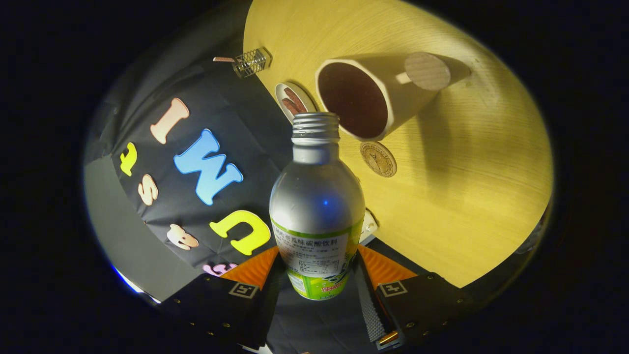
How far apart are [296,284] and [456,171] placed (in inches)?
10.86

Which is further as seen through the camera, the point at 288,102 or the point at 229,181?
the point at 229,181

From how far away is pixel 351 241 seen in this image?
0.325 feet

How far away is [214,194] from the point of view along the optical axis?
683 millimetres

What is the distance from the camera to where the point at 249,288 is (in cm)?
6.5

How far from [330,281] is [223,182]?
0.746 m

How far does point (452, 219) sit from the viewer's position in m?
0.243

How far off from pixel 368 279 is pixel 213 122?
83.2 cm

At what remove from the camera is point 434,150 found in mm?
199

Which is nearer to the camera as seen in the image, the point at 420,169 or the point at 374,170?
the point at 420,169

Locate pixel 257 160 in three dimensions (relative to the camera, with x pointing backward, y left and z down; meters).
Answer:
(-0.698, 0.284, -0.121)

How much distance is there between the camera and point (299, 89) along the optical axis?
0.329 m

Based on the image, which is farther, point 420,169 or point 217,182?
point 217,182

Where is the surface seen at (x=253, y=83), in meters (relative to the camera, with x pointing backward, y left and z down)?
(-0.576, 0.312, -0.546)

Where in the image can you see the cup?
(366,98)

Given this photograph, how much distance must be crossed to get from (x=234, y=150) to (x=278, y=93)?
38.1 cm

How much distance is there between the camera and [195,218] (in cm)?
68.5

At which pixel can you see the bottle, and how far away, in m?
[317, 211], 0.082 m

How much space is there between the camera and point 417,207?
0.336 meters
